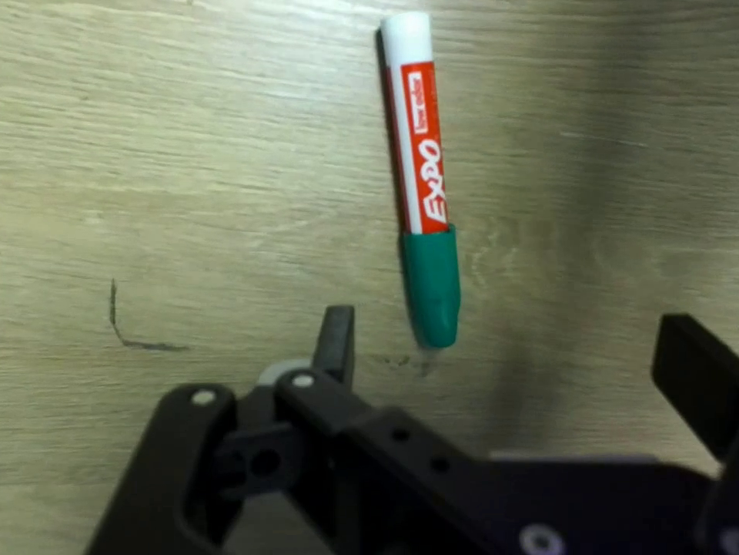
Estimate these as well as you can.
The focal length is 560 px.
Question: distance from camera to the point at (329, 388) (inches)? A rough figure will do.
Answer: 5 inches

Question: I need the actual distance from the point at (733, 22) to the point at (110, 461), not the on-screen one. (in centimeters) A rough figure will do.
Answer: 32 centimeters

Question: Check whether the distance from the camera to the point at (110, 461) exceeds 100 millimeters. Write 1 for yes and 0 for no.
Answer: 1

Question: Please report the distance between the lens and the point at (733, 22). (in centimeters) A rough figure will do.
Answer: 24 centimeters

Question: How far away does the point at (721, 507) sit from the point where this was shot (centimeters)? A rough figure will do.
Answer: 7 centimeters

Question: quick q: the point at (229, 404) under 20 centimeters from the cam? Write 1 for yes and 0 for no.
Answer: 1

